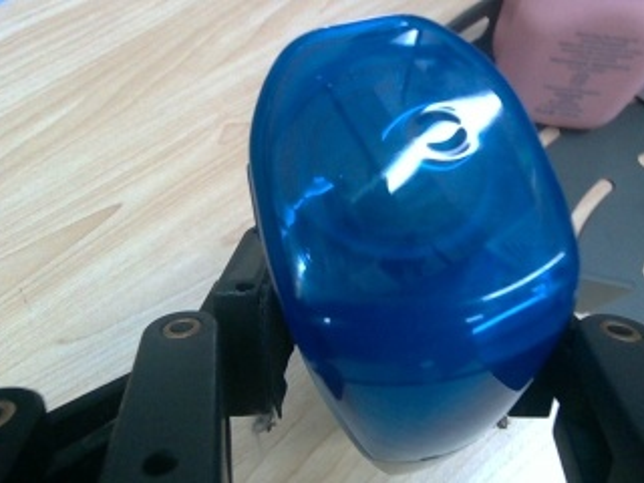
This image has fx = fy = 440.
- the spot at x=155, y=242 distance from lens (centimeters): 23
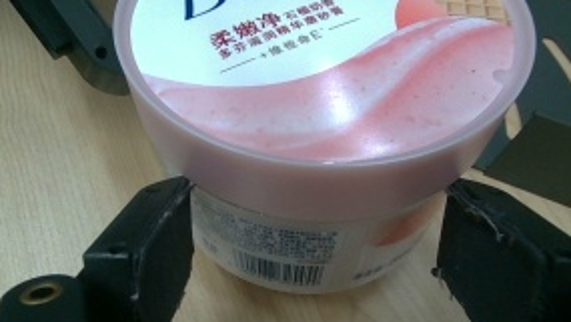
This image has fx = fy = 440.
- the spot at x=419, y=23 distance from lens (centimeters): 9
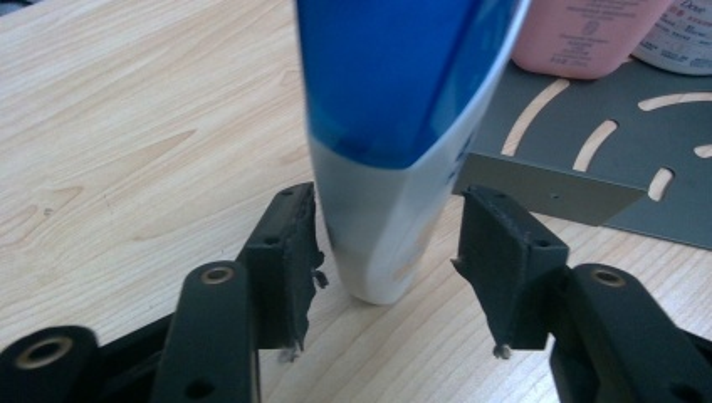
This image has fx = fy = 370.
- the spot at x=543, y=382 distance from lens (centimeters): 16
